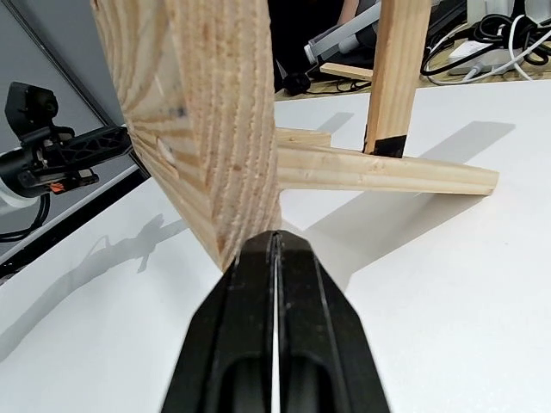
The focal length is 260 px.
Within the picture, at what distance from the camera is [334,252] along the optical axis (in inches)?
9.15

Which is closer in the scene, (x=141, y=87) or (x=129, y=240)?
(x=141, y=87)

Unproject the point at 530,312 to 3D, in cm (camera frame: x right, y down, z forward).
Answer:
(14.3, 5.1, 14.4)

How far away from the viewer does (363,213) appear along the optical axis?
25.1cm

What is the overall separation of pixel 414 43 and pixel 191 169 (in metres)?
0.144

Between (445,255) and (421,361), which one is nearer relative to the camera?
(421,361)

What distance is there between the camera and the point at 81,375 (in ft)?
0.824

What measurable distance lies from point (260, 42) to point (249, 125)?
0.025 meters

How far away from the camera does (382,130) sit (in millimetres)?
163

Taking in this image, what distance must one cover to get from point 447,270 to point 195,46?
0.644ft

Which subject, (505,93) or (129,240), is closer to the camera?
(505,93)

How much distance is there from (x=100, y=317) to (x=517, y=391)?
37.0 cm

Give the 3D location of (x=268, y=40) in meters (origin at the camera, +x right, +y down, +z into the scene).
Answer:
(-0.002, -0.060, 0.086)

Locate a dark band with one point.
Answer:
(391, 146)

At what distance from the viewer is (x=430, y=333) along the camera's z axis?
0.159m

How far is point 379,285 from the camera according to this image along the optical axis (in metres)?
0.194

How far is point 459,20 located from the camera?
1.750 feet

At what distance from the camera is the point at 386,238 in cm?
22.0
